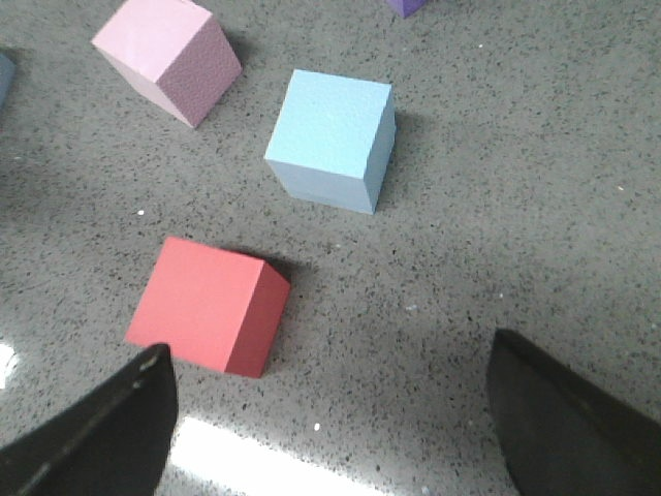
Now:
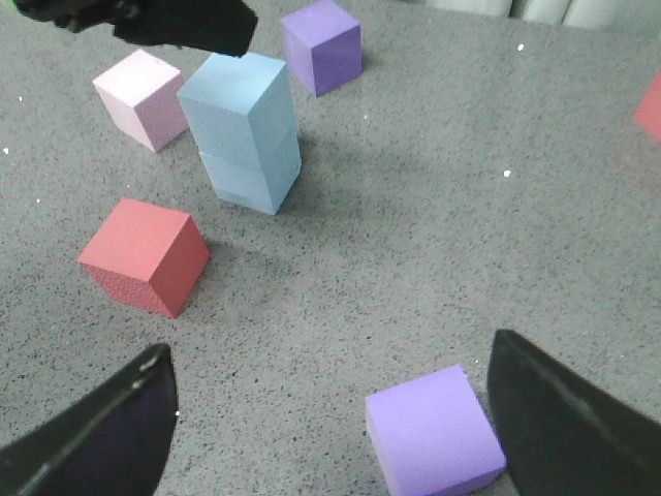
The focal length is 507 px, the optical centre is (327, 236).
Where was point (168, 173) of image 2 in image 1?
[216, 159]
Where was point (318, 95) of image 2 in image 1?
[407, 15]
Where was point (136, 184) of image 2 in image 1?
[178, 179]
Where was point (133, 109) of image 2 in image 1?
[156, 83]
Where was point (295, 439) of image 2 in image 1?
out of view
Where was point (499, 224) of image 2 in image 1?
out of view
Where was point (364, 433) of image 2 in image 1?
out of view
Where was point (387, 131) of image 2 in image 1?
[516, 69]
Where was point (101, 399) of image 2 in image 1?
on the gripper
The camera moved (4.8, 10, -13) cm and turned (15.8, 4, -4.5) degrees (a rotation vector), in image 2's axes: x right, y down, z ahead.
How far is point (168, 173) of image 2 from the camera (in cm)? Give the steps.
Same point in image 1: (216, 159)
Lens distortion: small
Without the rotation = (216, 159) rotated by (-15.8, -4, 4.5) degrees = (180, 289)
Disparity in y = 289 - 173 = 116 px
Pixels from centre = 289 - 236 = 53 px
Depth = (focal length · move down - pixels from centre · move ahead) / disparity = (507 · 10 - 53 · (-13)) / 116 = (5070 - (-689)) / 116 = 5759 / 116 = 49.6 cm
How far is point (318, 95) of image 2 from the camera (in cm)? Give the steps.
Same point in image 1: (407, 15)
Lens distortion: small
Without the rotation = (407, 15) rotated by (-15.8, -4, 4.5) degrees = (377, 173)
Disparity in y = 173 - 95 = 78 px
Pixels from centre = 173 - 236 = -63 px
Depth = (focal length · move down - pixels from centre · move ahead) / disparity = (507 · 10 - (-63) · (-13)) / 78 = (5070 - 819) / 78 = 4251 / 78 = 54.5 cm
